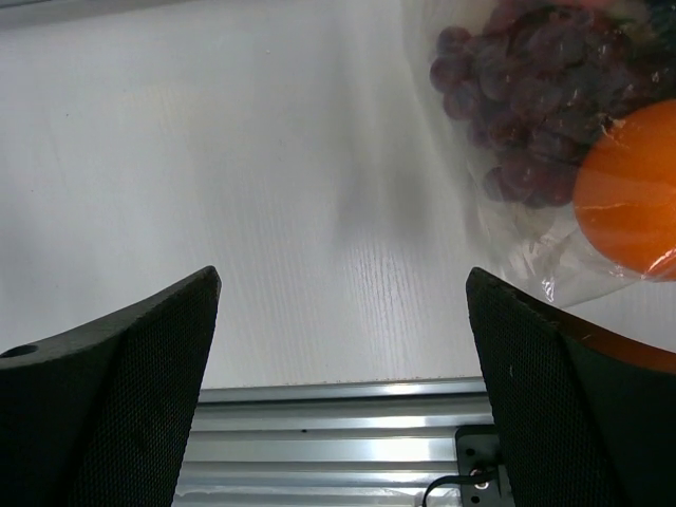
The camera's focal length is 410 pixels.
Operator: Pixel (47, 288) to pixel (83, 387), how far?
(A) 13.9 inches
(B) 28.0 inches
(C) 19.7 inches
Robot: A
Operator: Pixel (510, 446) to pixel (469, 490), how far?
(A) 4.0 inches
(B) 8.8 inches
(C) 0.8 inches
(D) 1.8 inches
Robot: B
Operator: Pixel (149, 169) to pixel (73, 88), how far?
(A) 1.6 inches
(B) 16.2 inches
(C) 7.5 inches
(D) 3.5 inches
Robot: D
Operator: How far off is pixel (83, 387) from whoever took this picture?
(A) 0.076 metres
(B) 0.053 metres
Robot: A
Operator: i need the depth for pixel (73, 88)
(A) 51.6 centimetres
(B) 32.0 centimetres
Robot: B
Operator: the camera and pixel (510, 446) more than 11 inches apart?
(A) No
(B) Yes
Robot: A
